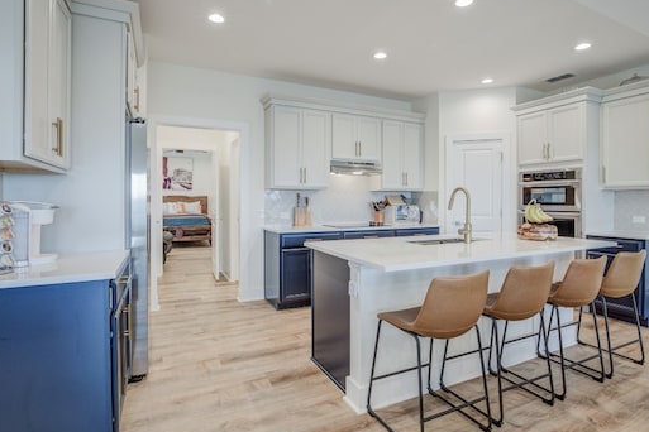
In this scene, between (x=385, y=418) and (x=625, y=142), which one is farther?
(x=625, y=142)

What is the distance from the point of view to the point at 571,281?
2.37 m

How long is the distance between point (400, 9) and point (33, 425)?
3272 mm

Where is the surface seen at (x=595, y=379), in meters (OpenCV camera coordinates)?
(1.83, 1.11, 2.55)

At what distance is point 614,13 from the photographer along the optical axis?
2.91 metres

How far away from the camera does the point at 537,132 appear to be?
14.6ft

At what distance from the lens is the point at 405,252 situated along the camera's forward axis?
229cm

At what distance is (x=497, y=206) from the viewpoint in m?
4.82

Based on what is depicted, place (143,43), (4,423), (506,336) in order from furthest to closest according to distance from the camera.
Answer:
1. (143,43)
2. (506,336)
3. (4,423)

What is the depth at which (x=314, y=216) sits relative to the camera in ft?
16.4

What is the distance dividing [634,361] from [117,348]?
3.46 meters

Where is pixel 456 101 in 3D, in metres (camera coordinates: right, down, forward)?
(1.77, -1.54, 5.01)

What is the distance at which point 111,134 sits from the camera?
233cm

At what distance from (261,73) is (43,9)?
9.12 ft

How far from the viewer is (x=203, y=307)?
436 cm

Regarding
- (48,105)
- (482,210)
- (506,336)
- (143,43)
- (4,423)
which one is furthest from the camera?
(482,210)

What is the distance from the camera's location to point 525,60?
12.7ft

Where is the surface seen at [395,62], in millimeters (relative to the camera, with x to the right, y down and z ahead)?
(767, -1658, 4026)

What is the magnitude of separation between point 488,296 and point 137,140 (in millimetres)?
2508

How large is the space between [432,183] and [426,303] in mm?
3653

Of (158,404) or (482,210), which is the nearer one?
(158,404)

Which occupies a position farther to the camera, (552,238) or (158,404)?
(552,238)

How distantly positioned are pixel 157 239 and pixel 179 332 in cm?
172
